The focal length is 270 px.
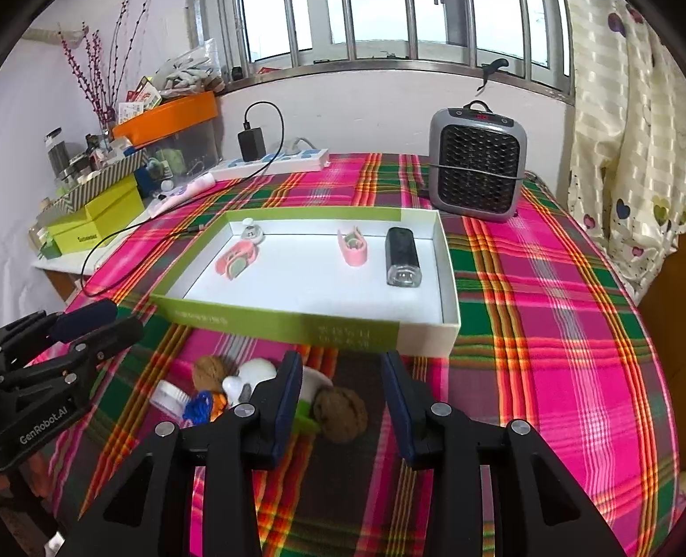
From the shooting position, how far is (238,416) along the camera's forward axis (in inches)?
2.81

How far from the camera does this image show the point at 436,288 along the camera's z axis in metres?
0.219

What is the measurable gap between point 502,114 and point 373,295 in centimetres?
57.9

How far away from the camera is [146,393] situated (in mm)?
158

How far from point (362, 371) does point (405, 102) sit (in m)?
0.591

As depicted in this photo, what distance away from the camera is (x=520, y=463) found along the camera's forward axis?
4.8cm

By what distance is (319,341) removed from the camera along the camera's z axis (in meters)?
0.180

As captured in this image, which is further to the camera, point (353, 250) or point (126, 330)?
point (353, 250)

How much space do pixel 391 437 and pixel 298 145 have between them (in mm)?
523

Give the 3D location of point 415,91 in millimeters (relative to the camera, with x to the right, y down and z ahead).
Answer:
(164, -424, 490)

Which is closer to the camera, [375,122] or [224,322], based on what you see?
[224,322]

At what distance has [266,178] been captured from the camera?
0.472 m

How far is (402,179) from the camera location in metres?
0.415

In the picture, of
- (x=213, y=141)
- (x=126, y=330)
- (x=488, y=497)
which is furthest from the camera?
(x=213, y=141)

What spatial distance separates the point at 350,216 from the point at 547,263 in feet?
0.732

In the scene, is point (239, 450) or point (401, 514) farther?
point (401, 514)

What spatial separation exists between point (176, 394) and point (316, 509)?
0.108 meters

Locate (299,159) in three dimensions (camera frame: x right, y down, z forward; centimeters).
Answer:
(-8.0, -21.8, 46.2)

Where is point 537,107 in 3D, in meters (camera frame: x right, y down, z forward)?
(0.458, -0.409, 0.418)

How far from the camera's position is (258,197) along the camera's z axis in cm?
40.1

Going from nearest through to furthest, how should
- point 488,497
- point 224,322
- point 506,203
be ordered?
point 488,497
point 224,322
point 506,203

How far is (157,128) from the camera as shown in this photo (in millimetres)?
430

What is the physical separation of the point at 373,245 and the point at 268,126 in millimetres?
542
